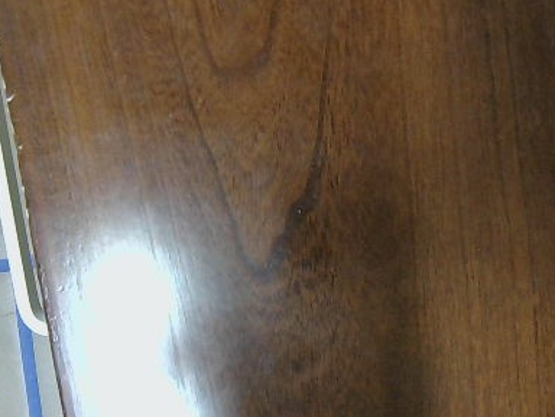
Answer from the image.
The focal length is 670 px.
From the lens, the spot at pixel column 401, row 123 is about 30 cm away.
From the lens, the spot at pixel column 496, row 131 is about 30 cm away.
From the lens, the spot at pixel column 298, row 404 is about 31 cm away.
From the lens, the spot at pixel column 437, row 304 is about 31 cm away.
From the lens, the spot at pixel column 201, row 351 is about 31 cm away.
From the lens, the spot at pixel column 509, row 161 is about 30 cm away.
